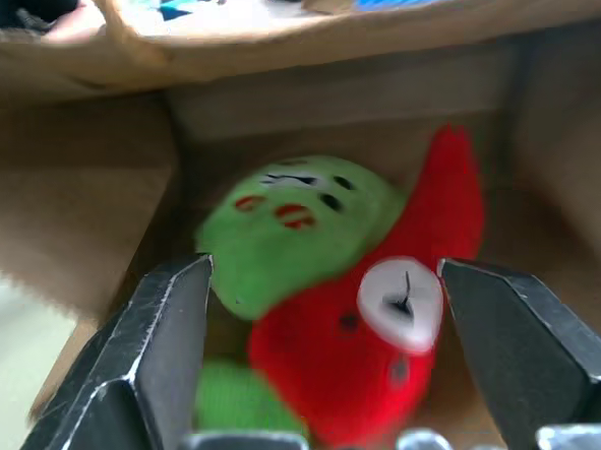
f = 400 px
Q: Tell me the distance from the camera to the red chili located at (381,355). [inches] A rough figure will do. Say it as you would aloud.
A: Five inches.
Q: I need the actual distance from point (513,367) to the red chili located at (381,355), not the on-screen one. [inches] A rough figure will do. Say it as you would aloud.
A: Two inches.
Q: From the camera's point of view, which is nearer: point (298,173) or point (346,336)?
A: Point (346,336).
